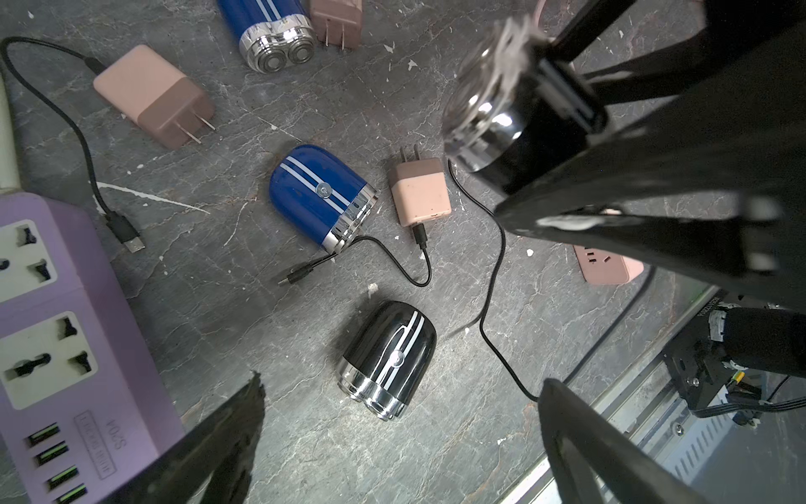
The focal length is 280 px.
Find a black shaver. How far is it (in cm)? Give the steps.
Position in the image: (387, 355)
Edge pixels: (357, 334), (420, 379)
Span in pixels = √((420 − 357)² + (379 − 334)²) = 77 px
True span ≈ 5.3 cm
Distance = focal length × true span ÷ span in pixels = 280 × 5.3 ÷ 77 = 19.3 cm
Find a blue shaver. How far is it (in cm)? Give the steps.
Position in the image: (270, 25)
Edge pixels: (235, 36), (315, 36)
Span in pixels = 315 − 235 = 80 px
True span ≈ 5.5 cm
Distance = focal length × true span ÷ span in pixels = 280 × 5.5 ÷ 80 = 19.2 cm
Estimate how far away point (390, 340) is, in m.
0.191
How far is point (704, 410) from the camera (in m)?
0.306
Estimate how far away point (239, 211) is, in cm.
20.4
